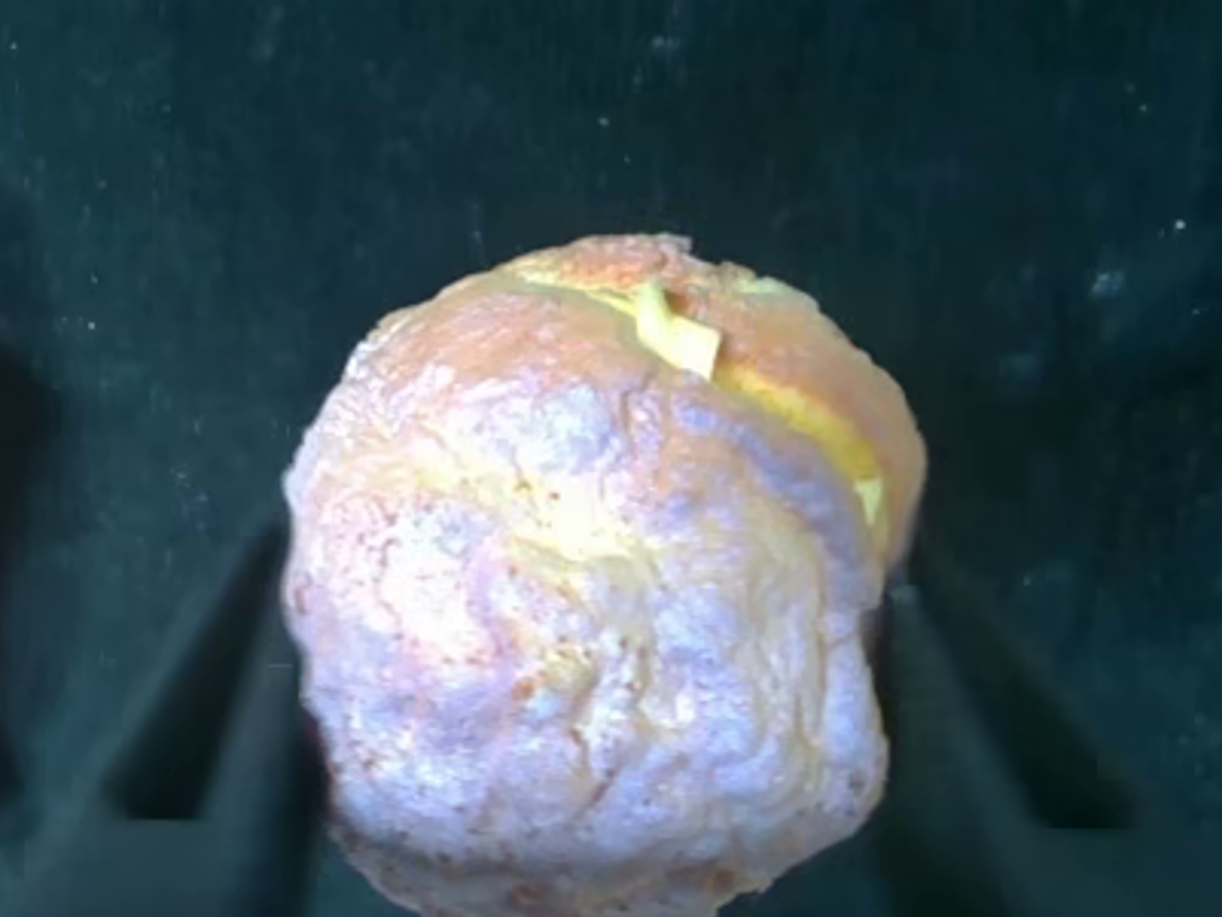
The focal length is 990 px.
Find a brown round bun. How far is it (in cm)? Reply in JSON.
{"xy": [604, 485], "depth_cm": 9.0}
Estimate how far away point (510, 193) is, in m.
0.11
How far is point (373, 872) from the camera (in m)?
0.10
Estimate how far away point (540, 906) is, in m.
0.10
